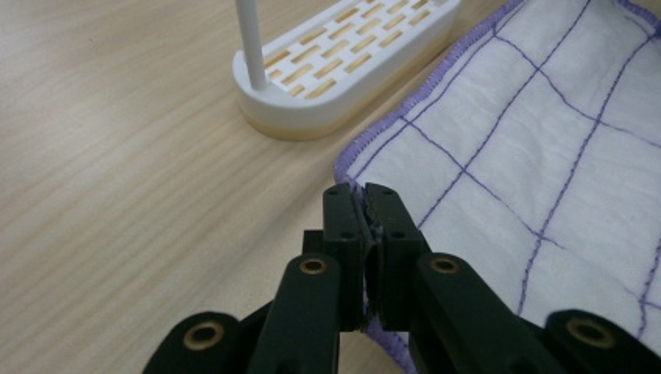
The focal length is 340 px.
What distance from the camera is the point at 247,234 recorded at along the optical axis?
15.1cm

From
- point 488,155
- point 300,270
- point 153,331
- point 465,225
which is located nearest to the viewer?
point 300,270

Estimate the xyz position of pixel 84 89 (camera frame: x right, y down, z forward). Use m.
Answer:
(-0.143, -0.057, 0.195)

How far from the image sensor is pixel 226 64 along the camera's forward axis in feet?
0.686

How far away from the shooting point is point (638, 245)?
0.153m

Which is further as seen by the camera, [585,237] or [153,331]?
[585,237]

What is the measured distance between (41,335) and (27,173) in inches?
3.26

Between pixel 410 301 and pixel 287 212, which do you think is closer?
pixel 410 301

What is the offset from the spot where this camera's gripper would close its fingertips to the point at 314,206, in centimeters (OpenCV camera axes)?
(-1.7, 0.2, 4.6)

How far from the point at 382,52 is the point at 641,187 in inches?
5.87

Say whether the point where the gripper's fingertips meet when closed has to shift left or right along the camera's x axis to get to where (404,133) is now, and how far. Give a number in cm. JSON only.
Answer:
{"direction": "right", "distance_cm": 2.8}

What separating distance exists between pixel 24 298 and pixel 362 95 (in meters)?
0.174

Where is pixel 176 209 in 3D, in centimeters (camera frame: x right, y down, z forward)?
(-7.1, 1.0, 15.7)

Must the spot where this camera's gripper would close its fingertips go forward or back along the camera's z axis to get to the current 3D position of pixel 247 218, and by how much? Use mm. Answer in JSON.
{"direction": "forward", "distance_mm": 42}

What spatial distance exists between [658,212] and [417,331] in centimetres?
16.7

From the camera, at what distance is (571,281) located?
14.4 centimetres

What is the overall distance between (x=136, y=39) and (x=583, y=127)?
0.279 m

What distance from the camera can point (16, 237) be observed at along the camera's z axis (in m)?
0.148

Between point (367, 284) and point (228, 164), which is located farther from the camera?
point (228, 164)

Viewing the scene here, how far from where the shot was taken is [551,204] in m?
0.163

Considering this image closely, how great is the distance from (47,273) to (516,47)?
0.899 feet

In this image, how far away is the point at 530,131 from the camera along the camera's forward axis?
186mm

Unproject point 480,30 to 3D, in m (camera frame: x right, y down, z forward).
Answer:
(0.095, -0.099, 0.213)

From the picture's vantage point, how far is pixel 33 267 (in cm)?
14.1

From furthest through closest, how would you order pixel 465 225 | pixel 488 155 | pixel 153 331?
pixel 488 155, pixel 465 225, pixel 153 331

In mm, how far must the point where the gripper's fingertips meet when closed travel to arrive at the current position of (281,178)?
64

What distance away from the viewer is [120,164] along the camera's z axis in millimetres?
169
